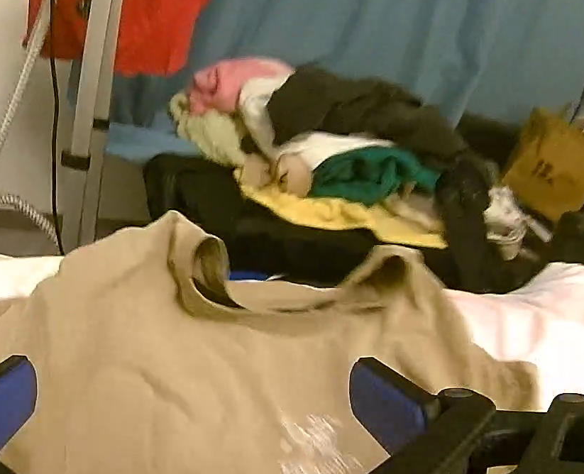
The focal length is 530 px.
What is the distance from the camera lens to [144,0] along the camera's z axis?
908 millimetres

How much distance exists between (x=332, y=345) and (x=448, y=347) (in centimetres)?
13.4

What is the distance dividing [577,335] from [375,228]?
566mm

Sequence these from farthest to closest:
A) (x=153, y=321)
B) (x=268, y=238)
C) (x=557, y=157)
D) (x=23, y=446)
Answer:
(x=557, y=157) > (x=268, y=238) > (x=153, y=321) > (x=23, y=446)

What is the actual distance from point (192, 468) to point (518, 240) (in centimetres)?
116.1

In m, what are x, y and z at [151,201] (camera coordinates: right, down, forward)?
(-0.309, -0.078, 1.132)

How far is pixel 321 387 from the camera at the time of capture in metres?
0.401

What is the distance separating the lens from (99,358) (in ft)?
1.152

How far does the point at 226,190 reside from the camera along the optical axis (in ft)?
3.555

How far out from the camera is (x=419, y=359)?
0.463 m

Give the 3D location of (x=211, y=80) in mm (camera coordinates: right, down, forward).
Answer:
(-178, -361, 1166)

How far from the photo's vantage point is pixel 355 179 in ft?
3.661

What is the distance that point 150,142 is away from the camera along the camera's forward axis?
1147mm

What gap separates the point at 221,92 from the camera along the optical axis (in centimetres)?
115.3

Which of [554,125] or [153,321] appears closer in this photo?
[153,321]

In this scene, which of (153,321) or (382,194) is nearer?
(153,321)

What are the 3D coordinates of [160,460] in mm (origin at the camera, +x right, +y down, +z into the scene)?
(-81, 145, 311)

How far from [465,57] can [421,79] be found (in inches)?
6.47

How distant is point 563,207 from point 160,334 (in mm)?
1461

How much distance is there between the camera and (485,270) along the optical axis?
1.140 meters

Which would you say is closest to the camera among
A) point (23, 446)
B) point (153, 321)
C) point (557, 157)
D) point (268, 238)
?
point (23, 446)

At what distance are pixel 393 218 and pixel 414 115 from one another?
0.235m

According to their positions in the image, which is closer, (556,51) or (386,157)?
(386,157)
